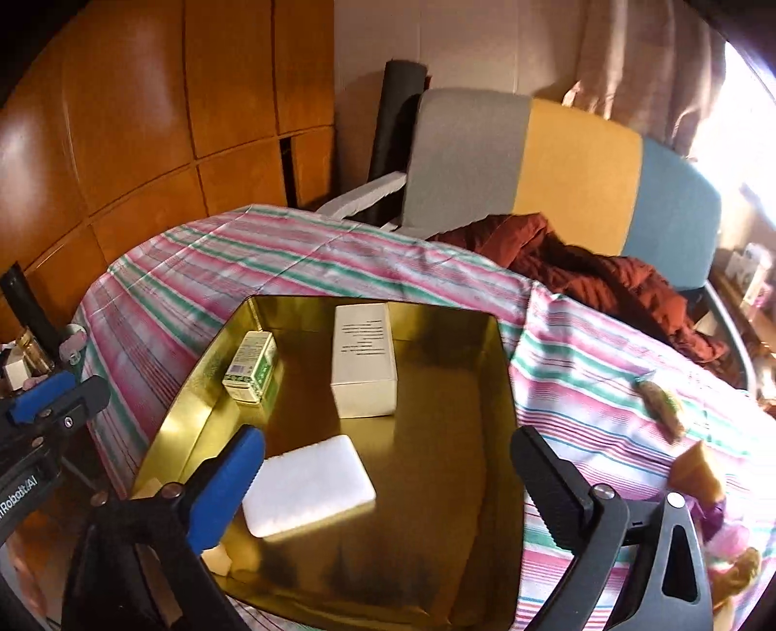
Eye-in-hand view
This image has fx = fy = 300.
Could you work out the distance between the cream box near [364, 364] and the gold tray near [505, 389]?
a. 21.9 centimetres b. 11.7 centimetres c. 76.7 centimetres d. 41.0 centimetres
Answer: b
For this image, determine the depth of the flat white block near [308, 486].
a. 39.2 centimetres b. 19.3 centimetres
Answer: b
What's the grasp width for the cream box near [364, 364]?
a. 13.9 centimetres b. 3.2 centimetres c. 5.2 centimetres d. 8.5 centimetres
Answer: c
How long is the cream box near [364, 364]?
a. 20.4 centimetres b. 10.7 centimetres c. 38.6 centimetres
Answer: b
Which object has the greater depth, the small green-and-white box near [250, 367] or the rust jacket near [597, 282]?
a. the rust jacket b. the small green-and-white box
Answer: a
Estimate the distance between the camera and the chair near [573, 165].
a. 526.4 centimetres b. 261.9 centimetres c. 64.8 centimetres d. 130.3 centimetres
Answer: c
